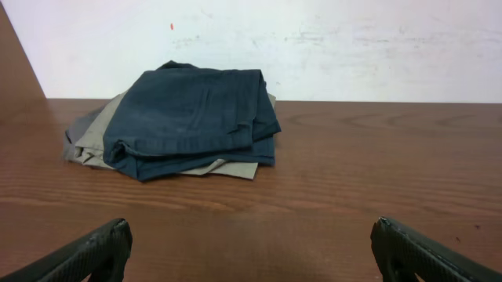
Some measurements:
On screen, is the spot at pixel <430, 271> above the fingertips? No
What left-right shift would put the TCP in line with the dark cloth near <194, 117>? Left 95 mm
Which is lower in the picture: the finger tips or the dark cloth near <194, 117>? The finger tips
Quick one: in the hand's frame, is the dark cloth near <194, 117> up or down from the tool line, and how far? Down 77 mm
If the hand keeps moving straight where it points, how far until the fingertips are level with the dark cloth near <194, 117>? Approximately 318 mm
